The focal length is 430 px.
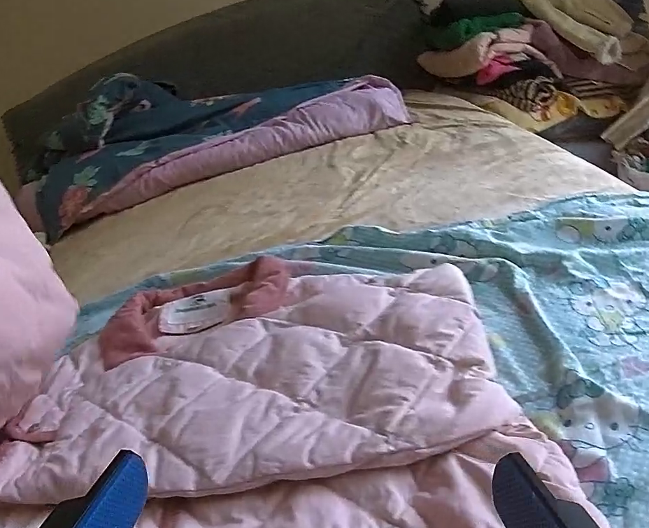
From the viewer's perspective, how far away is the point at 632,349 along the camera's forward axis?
0.296m

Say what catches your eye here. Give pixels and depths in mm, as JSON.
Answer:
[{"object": "pink quilted jacket", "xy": [296, 439], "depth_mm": 255}, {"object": "rolled quilt", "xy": [219, 138], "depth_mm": 1209}]

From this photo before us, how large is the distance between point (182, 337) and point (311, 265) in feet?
0.587

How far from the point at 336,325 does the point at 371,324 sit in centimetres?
2.9

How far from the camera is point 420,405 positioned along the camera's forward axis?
0.854 feet

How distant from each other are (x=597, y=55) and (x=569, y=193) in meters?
1.029

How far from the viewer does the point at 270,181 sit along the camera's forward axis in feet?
3.227

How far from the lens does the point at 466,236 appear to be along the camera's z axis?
0.491 metres

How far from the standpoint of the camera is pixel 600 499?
0.192 meters

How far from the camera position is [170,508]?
0.806 ft

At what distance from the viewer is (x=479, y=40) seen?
1333 mm

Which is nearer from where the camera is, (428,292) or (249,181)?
(428,292)

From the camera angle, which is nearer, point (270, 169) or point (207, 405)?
point (207, 405)

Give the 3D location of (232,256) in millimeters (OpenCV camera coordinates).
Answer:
(-142, -13, 658)

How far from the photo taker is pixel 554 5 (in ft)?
4.230

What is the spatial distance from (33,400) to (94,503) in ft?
1.265

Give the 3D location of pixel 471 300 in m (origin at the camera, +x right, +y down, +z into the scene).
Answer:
(0.123, 0.028, 0.345)

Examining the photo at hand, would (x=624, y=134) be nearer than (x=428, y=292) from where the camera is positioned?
No
